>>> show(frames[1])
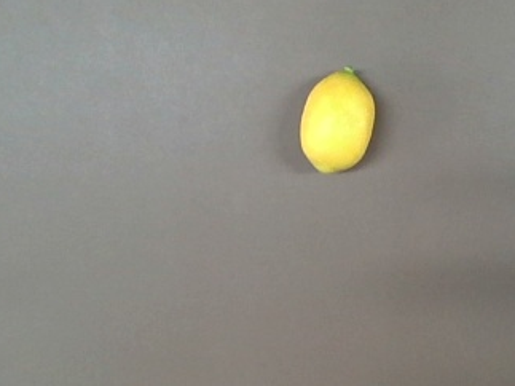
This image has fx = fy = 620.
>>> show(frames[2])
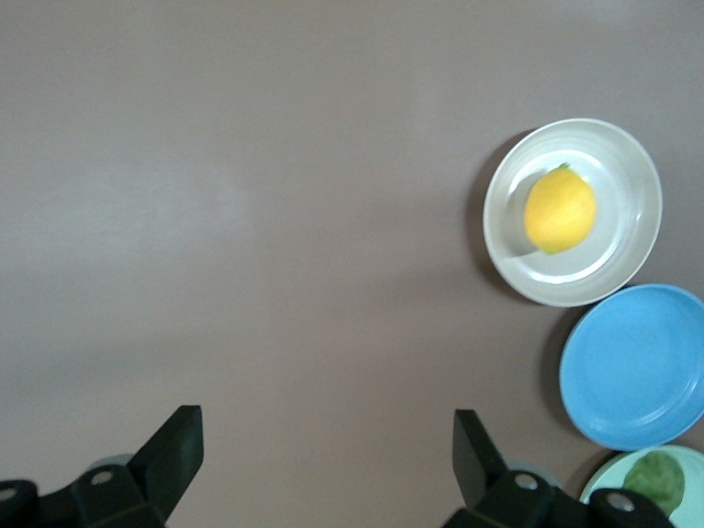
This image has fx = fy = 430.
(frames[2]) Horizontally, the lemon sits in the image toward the right.
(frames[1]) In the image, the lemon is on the right.
